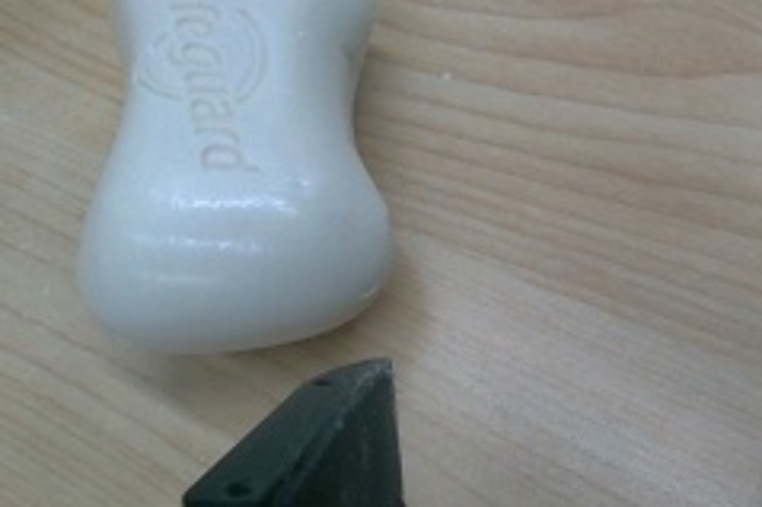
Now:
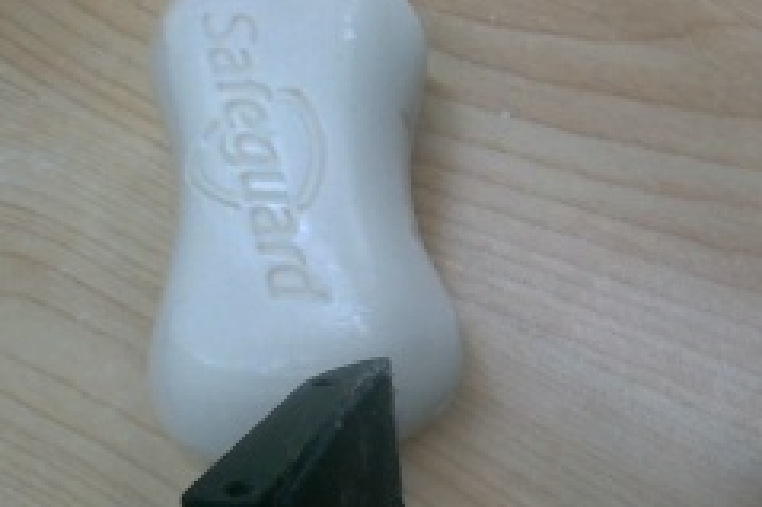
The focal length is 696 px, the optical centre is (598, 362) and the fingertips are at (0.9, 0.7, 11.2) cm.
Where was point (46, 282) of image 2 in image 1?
out of view
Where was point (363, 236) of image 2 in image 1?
[297, 127]
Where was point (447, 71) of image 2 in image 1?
[394, 42]
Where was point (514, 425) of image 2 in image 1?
[448, 336]
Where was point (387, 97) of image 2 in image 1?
[330, 30]
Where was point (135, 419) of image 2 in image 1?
[67, 337]
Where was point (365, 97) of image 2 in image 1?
[308, 22]
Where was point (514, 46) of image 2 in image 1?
[458, 23]
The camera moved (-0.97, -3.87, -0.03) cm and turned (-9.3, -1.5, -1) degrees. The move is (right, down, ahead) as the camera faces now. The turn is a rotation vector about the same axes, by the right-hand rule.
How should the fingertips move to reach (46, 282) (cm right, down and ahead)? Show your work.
In image 1: out of view, so can't triangulate
Depth by eye ≈ 13.8 cm
Right of the camera ≈ -11.1 cm
Down from the camera ≈ -1.6 cm
From the fingertips = (right, down, depth) - fingertips = (-11.1, -1.6, 13.8) - (0.9, 0.7, 11.2) = (-12.0, -2.3, 2.6) cm
Between the fingers? no
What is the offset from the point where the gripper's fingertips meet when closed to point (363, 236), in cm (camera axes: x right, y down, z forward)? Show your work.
In image 1: (297, 127)
Lens distortion: small
With the camera's turn undone = (297, 127) rotated by (9.3, 1.5, 1) degrees = (303, -9)
Shift in y = -9 - 236 = -245 px
Pixels from centre = -9 - 362 = -371 px
Depth = (focal length * move down - pixels from centre * move ahead) / shift = (696 * (-3.87) - (-371) * (-0.03)) / (-245) = (-2693.52 - 11.13) / (-245) = -2704.65 / (-245) = 11.0 cm
Right of the camera = (x - centre x) * depth / focal length = (363 - 598) * 11.0 / 696 = -3.7 cm
Down from the camera = (y - centre y) * depth / focal length = (236 - 362) * 11.0 / 696 = -2.0 cm
From the fingertips = (right, down, depth) - fingertips = (-3.7, -2.0, 11.0) - (0.9, 0.7, 11.2) = (-4.6, -2.7, -0.2) cm
Between the fingers? no
